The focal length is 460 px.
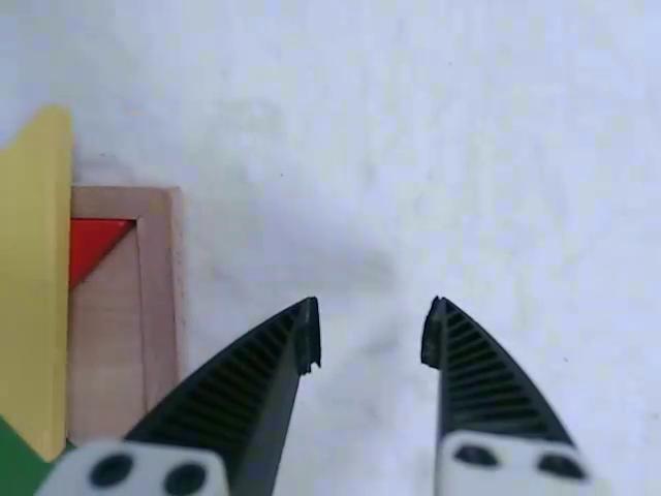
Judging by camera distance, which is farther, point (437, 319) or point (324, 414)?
point (324, 414)

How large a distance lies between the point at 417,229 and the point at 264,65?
0.211 feet

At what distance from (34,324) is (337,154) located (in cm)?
9.8

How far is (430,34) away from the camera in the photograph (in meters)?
0.130

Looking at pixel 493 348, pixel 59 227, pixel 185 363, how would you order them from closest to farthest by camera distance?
1. pixel 493 348
2. pixel 59 227
3. pixel 185 363

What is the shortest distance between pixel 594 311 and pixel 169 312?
12.9cm

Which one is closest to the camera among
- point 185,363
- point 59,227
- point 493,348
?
point 493,348

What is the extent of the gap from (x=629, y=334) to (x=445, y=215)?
0.068 m

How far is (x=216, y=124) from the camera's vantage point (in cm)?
13.5

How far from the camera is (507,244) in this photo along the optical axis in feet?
0.458

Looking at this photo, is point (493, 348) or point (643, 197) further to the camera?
point (643, 197)

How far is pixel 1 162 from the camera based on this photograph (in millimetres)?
123

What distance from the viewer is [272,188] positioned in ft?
0.453

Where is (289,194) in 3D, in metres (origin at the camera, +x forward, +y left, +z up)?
(0.138, 0.015, 0.016)

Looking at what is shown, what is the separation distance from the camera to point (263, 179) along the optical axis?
13.8cm

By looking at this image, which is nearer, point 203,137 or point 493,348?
point 493,348

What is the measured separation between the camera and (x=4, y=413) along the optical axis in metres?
0.138

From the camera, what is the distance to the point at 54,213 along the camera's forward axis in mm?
123

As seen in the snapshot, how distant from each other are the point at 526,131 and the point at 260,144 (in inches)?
3.01

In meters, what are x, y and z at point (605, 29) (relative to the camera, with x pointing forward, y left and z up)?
(0.129, -0.073, 0.060)

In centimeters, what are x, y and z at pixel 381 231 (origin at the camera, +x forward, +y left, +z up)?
(14.0, -1.2, 0.5)

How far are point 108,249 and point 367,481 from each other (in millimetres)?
110

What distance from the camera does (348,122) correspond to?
134mm
